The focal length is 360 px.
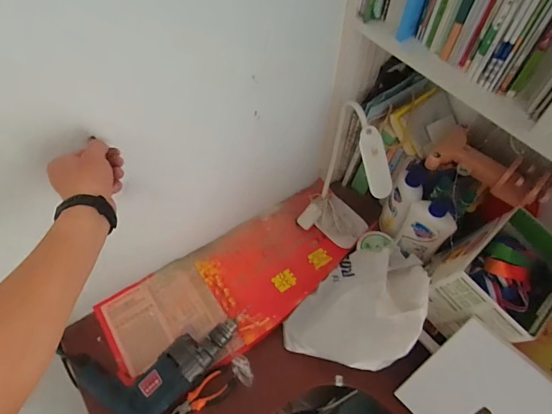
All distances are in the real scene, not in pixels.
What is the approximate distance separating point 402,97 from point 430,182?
0.659 ft

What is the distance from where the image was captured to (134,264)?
0.827m

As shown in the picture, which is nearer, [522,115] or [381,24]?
[522,115]

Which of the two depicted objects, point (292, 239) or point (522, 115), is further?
point (292, 239)

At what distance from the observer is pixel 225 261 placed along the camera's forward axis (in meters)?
0.883

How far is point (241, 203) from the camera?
91.1 cm

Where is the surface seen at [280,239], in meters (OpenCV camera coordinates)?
(0.010, 0.083, 0.921)

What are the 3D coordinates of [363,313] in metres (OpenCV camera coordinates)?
(0.158, 0.193, 0.644)

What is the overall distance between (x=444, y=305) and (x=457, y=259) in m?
0.088

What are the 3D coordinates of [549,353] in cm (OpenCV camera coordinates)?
(50.7, 27.2, 65.2)

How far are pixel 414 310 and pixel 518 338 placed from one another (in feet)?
0.550

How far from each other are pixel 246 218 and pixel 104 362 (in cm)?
45.3

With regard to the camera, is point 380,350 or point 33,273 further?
point 380,350

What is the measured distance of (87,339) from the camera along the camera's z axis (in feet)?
2.541

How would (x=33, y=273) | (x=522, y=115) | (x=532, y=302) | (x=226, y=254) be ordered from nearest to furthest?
(x=33, y=273) < (x=522, y=115) < (x=532, y=302) < (x=226, y=254)

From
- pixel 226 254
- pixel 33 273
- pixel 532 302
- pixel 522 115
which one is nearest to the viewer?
pixel 33 273

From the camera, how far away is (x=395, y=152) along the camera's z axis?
0.836 metres

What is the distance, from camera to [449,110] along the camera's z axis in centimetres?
83.3

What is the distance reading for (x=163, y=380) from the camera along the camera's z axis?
2.212ft

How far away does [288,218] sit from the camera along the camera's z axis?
37.71 inches

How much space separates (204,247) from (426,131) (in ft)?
1.944

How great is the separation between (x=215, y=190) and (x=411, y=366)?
55.3cm

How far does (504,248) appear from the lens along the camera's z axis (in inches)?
26.44
